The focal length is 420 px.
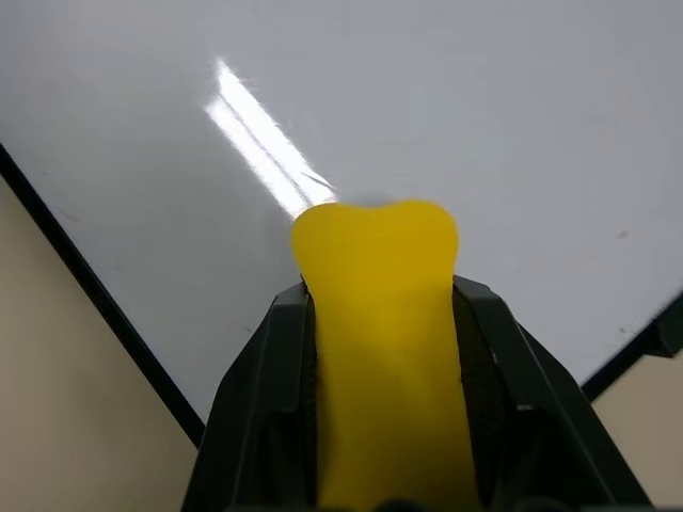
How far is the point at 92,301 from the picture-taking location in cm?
10.4

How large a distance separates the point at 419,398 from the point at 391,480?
0.015 metres

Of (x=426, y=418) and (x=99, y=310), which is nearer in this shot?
(x=426, y=418)

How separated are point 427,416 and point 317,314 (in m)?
0.028

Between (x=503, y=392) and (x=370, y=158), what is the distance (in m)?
0.073

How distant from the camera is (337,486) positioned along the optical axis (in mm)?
74

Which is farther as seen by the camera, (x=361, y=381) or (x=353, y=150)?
(x=353, y=150)

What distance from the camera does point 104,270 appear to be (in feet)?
0.345

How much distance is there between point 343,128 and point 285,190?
2.4 centimetres

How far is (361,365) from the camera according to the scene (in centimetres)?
7.9

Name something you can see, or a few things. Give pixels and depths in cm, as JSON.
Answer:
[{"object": "block", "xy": [376, 321], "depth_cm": 8.3}]

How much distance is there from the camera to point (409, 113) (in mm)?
120

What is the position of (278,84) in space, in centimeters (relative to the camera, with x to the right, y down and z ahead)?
(-1.7, -4.9, 11.9)

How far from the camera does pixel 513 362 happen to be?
67 mm

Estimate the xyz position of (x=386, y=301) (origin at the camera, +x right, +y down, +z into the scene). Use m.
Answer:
(0.010, 0.009, 0.084)

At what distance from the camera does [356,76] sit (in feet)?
0.397

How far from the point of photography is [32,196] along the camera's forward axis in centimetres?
10.7
